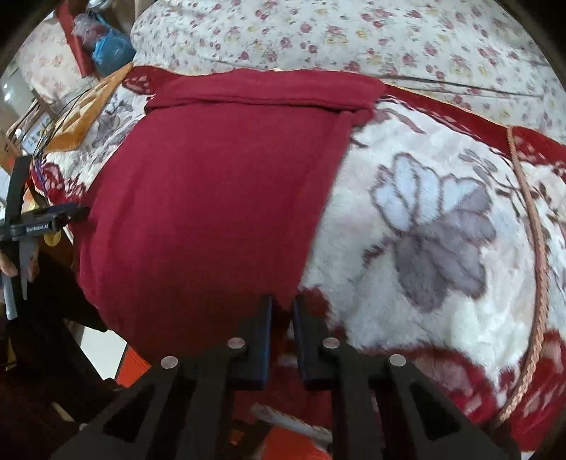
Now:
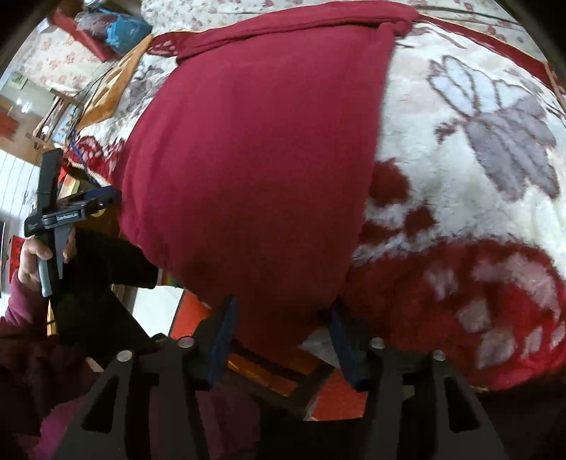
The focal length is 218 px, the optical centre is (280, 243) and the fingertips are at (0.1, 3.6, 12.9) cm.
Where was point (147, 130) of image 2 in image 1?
[108, 185]
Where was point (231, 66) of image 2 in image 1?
[194, 136]
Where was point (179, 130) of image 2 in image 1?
[137, 199]
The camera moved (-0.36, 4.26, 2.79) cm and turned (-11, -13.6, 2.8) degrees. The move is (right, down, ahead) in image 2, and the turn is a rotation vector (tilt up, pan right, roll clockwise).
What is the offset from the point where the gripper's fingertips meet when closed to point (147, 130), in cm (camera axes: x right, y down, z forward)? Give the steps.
Same point in image 1: (108, 185)
Lens distortion: too large to triangulate
Estimated depth ~ 20.6 cm
Right of the camera ~ -16.4 cm
Down from the camera ~ -14.1 cm
Offset = (right, down, depth) - fingertips = (-16.4, -14.1, 20.6) - (0.1, 3.6, 12.9) = (-16.5, -17.7, 7.7) cm
Between the fingers? no
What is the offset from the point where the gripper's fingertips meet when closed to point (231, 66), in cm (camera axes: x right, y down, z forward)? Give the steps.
Same point in image 1: (194, 136)
Lens distortion: too large to triangulate
Estimated depth ~ 16.9 cm
Right of the camera ~ -5.1 cm
Down from the camera ~ -18.6 cm
Offset = (right, down, depth) - fingertips = (-5.1, -18.6, 16.9) - (0.1, 3.6, 12.9) = (-5.2, -22.2, 4.0) cm
Between the fingers? no
